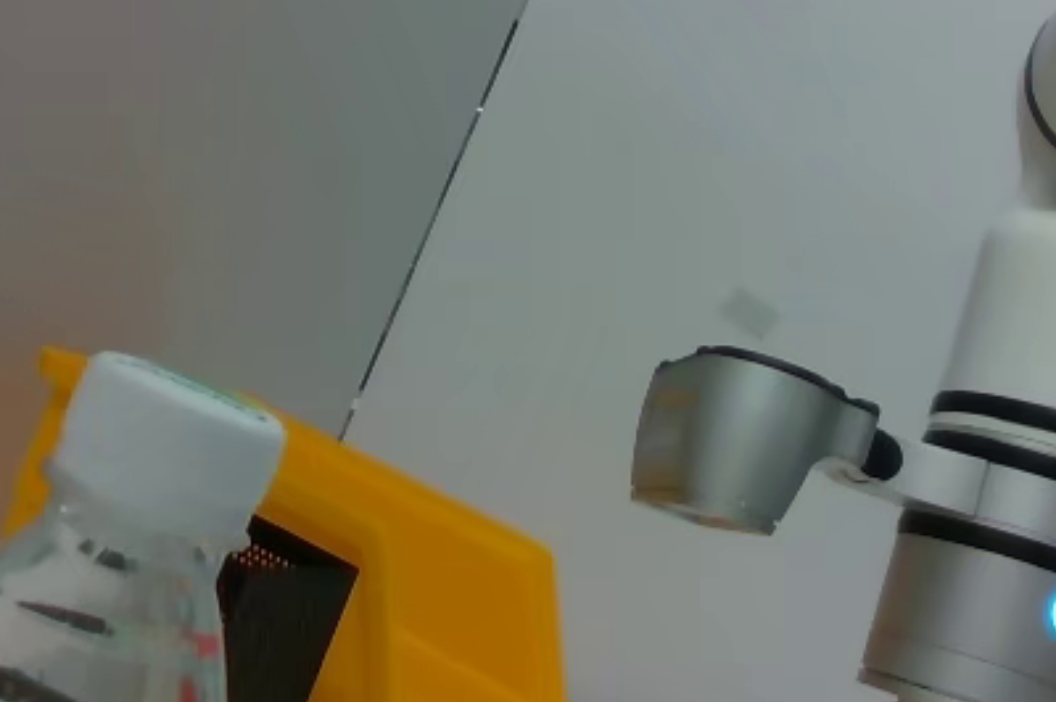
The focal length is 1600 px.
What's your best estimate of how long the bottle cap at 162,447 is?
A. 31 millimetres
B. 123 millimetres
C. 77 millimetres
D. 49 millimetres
A. 31 millimetres
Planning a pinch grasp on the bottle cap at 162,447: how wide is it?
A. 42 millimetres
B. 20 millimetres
B. 20 millimetres
